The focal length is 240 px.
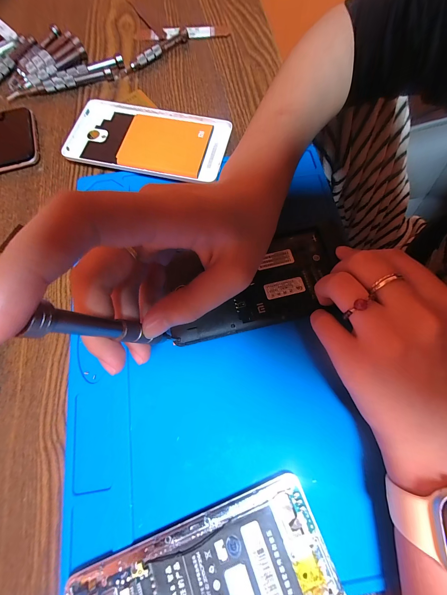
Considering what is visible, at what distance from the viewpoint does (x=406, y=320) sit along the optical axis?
115 millimetres

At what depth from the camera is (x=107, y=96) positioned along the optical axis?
0.877 feet

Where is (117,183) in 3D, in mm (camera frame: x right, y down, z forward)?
(-101, -107, 223)

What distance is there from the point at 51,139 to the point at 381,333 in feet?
1.12

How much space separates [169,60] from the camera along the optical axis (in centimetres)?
27.9

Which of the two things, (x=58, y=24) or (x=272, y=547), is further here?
(x=58, y=24)

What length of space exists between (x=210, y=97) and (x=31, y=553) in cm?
40.3

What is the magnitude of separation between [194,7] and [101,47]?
14.0cm

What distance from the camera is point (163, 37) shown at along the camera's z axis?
29.2cm

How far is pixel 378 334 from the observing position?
11.9 centimetres

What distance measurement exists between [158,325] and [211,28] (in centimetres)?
39.7

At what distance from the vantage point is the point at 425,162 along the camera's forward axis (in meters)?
0.42

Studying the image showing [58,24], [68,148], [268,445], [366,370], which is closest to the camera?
[366,370]

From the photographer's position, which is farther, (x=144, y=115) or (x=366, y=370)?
(x=144, y=115)

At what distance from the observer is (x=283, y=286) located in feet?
0.60

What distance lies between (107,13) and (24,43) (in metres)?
0.12

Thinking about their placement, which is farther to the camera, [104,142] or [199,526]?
[104,142]

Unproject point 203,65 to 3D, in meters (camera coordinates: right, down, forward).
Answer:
(-0.023, -0.269, 0.273)

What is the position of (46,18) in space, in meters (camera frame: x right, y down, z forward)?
(-0.244, -0.385, 0.325)

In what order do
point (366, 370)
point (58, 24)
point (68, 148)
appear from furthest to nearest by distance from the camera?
1. point (58, 24)
2. point (68, 148)
3. point (366, 370)

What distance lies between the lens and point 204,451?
0.509 ft

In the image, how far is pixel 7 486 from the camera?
0.15 metres

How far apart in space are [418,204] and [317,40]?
1.346 ft
